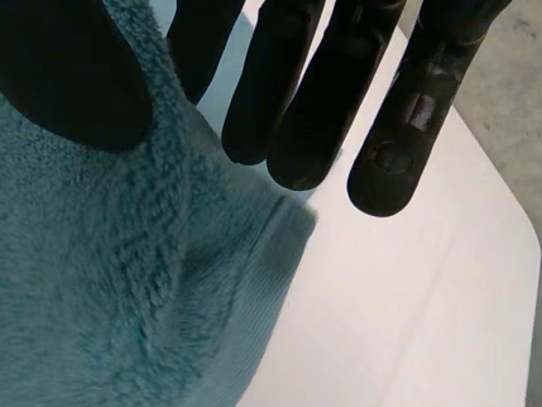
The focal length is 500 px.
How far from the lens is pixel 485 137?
64.1 centimetres

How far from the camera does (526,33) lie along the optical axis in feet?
1.891

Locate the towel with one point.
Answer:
(57, 296)

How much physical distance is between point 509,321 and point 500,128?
0.903 feet

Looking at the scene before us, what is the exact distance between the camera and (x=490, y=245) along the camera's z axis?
0.498 m

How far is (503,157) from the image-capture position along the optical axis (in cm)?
64.0

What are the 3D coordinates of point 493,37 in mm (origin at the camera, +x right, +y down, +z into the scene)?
(255, -191, 592)

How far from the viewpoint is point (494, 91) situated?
61.5 centimetres

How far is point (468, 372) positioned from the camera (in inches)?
13.96

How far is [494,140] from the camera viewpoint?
0.637 m

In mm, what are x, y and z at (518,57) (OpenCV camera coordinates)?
(281, -167, 589)

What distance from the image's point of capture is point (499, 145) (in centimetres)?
63.7
